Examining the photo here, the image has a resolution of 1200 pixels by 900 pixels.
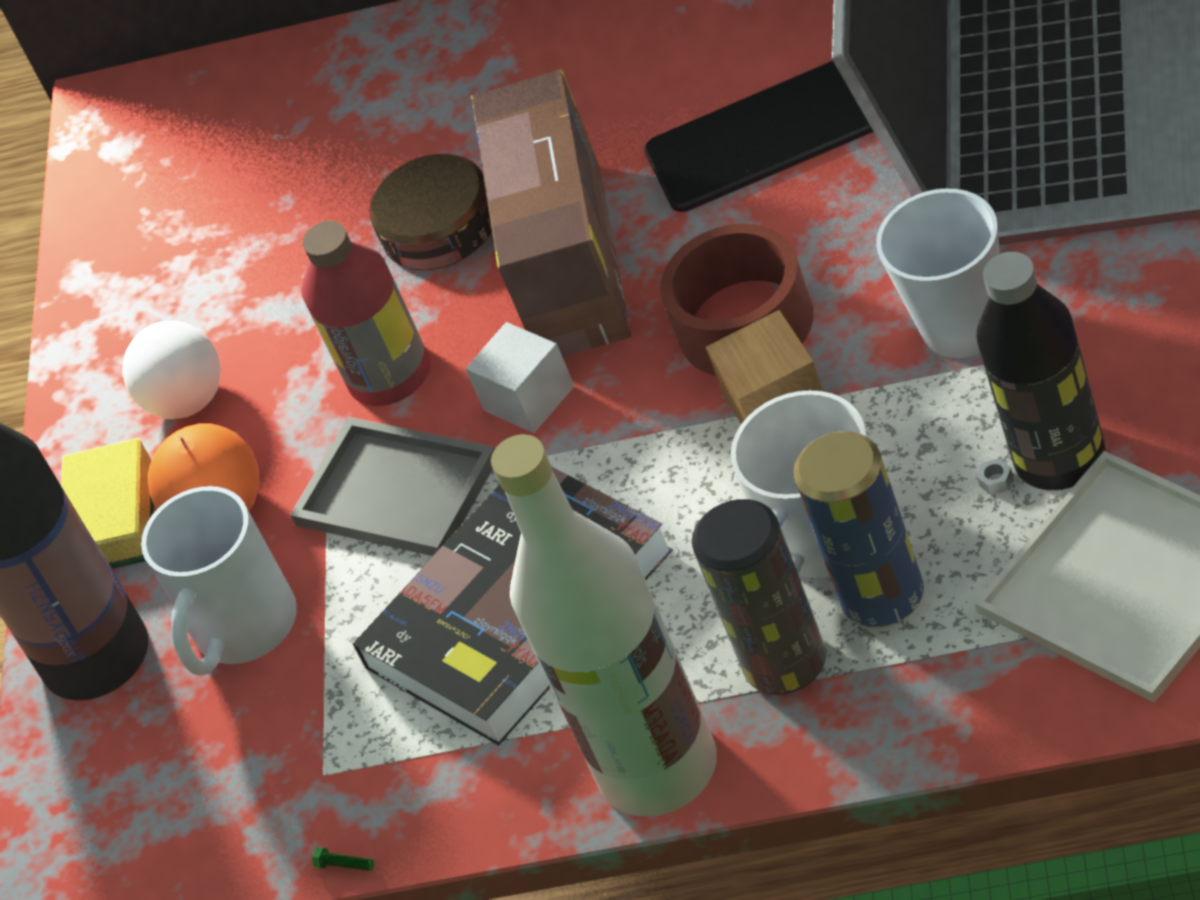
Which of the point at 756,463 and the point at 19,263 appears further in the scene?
the point at 19,263

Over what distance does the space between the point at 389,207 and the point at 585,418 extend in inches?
9.35

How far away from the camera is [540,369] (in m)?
2.447

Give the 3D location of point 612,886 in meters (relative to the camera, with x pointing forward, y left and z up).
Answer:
(3.060, -0.010, -0.358)

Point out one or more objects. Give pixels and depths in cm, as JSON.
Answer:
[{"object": "cube", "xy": [762, 365], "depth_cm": 237.7}]

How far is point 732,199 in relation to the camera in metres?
2.555

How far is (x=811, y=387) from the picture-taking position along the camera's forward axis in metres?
2.383

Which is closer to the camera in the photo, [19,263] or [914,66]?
[914,66]

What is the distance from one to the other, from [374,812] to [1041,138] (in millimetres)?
643

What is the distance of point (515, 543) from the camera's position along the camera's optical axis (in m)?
2.372

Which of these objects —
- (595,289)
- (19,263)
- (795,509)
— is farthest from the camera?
(19,263)

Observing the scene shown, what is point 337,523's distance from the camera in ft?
8.024

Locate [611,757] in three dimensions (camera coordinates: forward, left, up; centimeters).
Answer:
(220.0, -0.7, -18.1)

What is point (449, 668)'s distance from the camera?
232.1 cm

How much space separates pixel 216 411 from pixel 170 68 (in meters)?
0.360

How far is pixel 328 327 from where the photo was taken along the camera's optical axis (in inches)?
97.04

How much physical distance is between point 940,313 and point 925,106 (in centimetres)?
18.0

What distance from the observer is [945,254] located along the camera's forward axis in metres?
2.415
